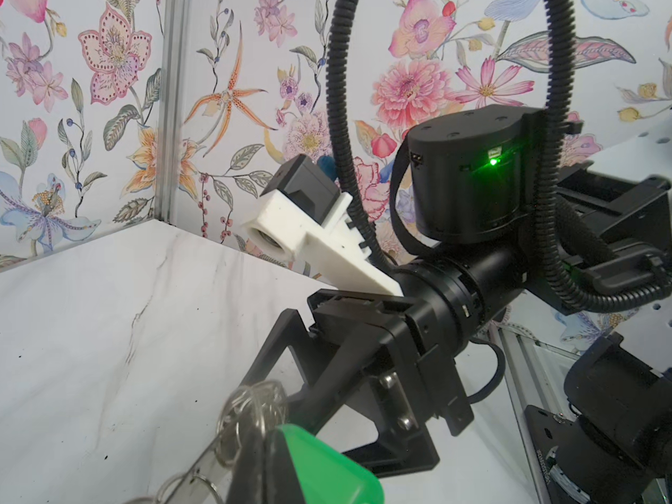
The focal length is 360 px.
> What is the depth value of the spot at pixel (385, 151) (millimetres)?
About 681 millimetres from the camera.
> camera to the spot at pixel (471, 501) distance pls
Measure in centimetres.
I'd estimate 36.9 centimetres.
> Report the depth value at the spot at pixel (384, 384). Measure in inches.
Maybe 6.6 inches.
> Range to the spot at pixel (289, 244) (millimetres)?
Looks like 174 millimetres.
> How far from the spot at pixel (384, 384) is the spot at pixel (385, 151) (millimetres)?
approx 565 millimetres
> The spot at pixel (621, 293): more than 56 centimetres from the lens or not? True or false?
false
